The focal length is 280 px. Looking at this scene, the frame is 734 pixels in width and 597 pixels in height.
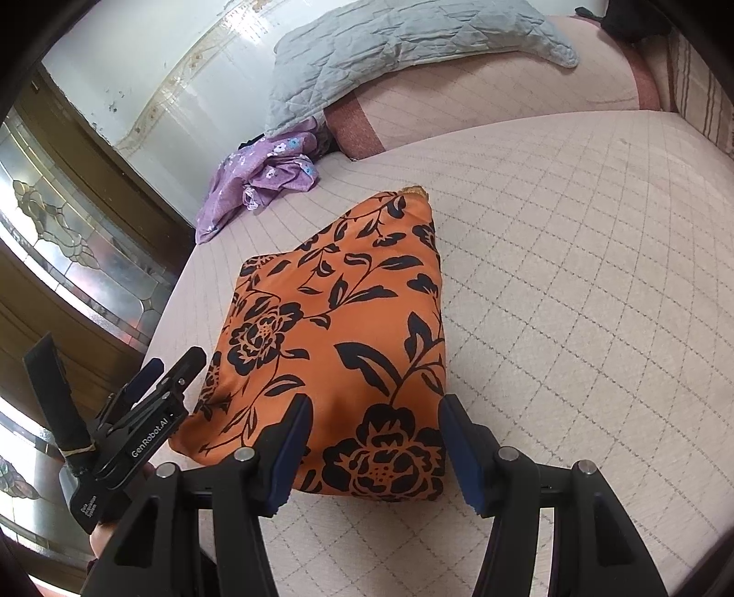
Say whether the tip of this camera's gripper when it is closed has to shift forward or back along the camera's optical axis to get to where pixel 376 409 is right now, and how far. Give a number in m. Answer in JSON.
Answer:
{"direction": "forward", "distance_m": 0.031}

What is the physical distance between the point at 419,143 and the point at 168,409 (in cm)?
54.4

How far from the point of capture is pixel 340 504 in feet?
0.59

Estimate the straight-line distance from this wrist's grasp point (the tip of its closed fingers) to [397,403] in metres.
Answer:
0.04

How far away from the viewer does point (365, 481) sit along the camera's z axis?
14.3 cm

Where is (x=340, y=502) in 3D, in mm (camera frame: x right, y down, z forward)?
(-23, 135, 181)

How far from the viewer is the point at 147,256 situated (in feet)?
2.73

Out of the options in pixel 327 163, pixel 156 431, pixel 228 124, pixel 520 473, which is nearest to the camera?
pixel 520 473

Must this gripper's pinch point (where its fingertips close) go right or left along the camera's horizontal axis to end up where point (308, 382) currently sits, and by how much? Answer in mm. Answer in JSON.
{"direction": "left", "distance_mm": 42}

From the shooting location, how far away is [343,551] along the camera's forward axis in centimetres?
15.7

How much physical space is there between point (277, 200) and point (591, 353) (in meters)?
0.59

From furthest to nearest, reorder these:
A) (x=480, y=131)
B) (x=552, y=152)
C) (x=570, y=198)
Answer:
(x=480, y=131)
(x=552, y=152)
(x=570, y=198)

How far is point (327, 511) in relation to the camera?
0.18m

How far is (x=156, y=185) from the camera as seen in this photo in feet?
2.71

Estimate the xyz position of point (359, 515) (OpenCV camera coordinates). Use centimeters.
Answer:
(-0.9, 13.9, 17.0)

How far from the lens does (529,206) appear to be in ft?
0.82

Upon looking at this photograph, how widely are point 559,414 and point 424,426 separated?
93 millimetres

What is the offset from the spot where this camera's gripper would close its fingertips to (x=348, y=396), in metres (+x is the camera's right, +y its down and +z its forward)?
(-0.015, 0.007, 0.037)

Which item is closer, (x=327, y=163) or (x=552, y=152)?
(x=552, y=152)

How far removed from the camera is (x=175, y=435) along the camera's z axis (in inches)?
7.10

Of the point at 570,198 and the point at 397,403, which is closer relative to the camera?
the point at 397,403

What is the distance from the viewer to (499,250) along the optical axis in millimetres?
243

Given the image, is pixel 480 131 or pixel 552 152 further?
pixel 480 131

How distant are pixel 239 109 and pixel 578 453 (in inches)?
44.24

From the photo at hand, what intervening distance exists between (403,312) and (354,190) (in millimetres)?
324

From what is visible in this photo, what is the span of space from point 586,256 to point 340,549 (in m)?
0.32

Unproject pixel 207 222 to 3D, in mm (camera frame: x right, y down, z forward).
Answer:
(-439, -271, 628)
